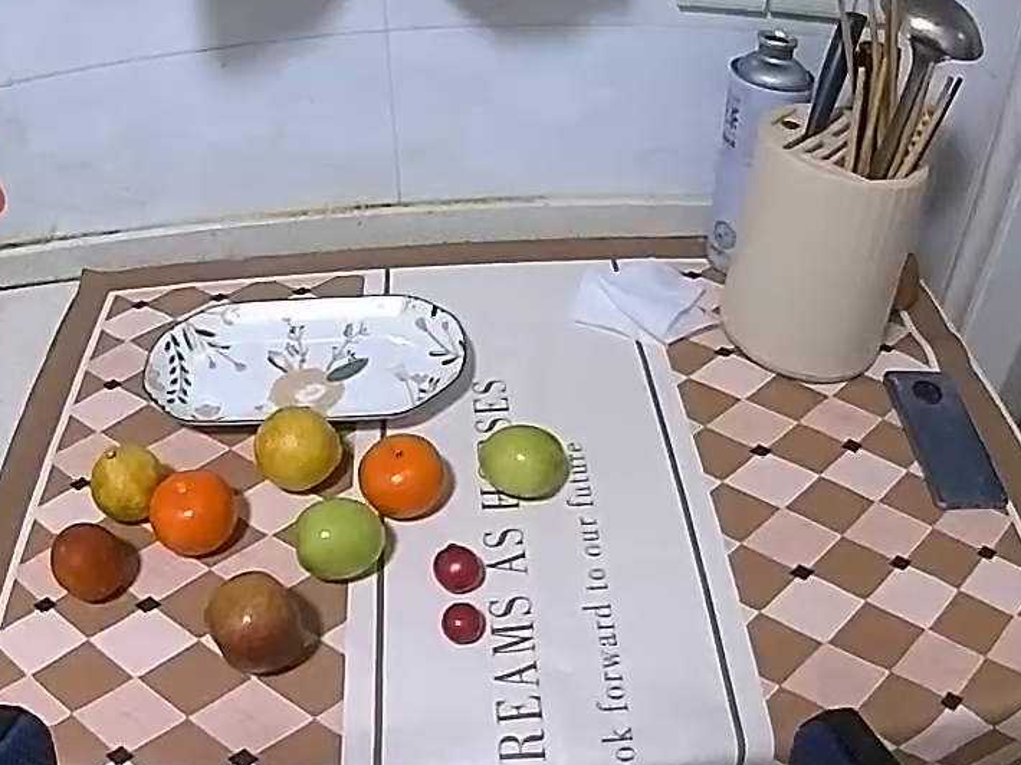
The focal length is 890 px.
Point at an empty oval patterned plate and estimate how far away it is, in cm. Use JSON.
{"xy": [308, 357], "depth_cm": 77.3}
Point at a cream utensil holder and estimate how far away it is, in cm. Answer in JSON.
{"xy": [823, 259], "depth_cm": 63.9}
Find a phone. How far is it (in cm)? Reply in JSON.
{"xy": [944, 437], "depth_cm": 66.3}
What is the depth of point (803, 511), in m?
0.630
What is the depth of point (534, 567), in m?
0.614
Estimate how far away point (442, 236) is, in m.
0.885
